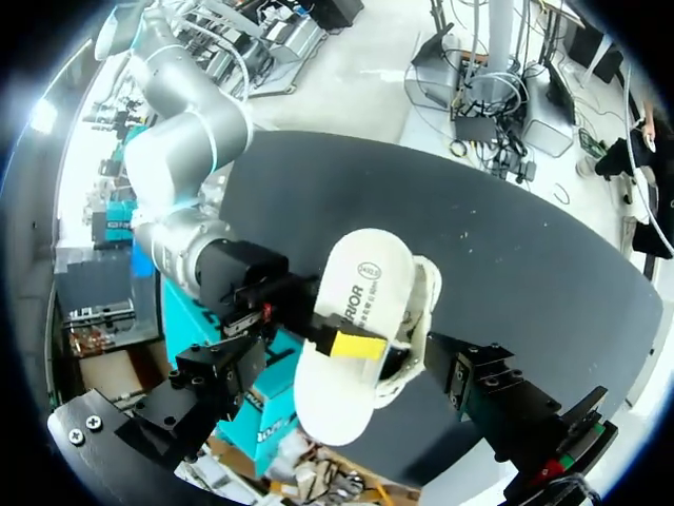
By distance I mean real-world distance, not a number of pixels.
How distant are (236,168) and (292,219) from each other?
0.836 feet

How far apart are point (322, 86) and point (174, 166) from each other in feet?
4.996

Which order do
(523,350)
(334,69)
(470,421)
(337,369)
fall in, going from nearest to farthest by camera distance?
1. (337,369)
2. (523,350)
3. (470,421)
4. (334,69)

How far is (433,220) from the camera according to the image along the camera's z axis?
308 mm

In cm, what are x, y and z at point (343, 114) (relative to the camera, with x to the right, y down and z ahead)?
(0.1, -88.6, 115.2)

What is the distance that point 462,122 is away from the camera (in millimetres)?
769

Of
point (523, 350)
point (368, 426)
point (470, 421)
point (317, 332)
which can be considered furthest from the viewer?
point (368, 426)

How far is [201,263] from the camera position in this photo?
7.19 inches

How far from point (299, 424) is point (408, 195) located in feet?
1.903

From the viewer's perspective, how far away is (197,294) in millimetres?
200

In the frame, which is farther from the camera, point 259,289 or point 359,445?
point 359,445

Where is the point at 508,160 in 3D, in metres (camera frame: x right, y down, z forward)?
(0.714, -0.429, 0.699)

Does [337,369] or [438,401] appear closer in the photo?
[337,369]

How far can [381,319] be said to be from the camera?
158mm

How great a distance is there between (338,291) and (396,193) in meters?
0.225

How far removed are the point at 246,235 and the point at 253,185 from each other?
119 millimetres

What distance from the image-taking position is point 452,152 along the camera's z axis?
836 mm

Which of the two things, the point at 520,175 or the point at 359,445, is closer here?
the point at 359,445

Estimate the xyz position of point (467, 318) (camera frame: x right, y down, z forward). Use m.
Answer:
(0.185, 0.089, 0.289)

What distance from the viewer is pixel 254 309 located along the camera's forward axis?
151 millimetres

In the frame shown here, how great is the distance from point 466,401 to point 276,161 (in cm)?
49.6

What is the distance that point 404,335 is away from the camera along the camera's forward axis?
1.022 feet

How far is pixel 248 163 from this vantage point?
47.6cm
